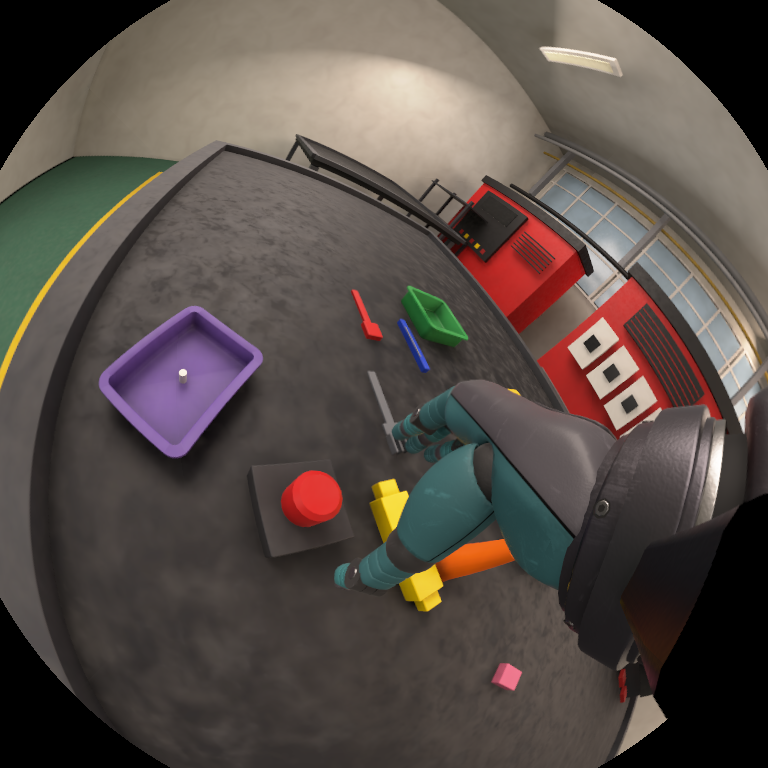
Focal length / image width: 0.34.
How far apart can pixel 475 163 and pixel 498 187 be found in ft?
4.31

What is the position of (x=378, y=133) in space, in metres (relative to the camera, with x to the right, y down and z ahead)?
(-0.090, -4.108, 2.962)

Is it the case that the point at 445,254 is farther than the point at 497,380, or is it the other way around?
the point at 445,254

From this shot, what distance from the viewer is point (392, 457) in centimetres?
37.8

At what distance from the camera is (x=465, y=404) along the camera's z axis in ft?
0.35

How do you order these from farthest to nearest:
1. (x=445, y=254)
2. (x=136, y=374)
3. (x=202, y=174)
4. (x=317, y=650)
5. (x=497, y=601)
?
(x=445, y=254), (x=202, y=174), (x=497, y=601), (x=136, y=374), (x=317, y=650)

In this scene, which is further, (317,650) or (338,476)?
(338,476)

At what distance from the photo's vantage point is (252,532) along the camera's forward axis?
8.35 inches

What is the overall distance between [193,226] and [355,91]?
4.43 meters

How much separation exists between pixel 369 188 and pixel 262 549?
2421 millimetres

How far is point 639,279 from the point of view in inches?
68.73

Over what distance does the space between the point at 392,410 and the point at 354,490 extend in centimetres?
16.3

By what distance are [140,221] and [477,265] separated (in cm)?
420.1

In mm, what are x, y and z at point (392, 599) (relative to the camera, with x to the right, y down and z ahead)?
(10, 256, 242)

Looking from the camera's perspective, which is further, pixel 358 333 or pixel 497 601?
pixel 358 333

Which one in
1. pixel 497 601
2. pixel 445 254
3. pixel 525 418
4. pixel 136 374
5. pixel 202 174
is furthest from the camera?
pixel 445 254

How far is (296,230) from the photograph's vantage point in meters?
0.64

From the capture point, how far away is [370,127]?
2.83 meters

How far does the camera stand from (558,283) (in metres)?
2.98

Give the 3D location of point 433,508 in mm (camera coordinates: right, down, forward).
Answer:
(16, 40, 77)

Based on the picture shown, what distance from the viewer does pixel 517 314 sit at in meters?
3.35

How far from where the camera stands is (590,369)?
7.583ft

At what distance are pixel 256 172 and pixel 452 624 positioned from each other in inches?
59.81
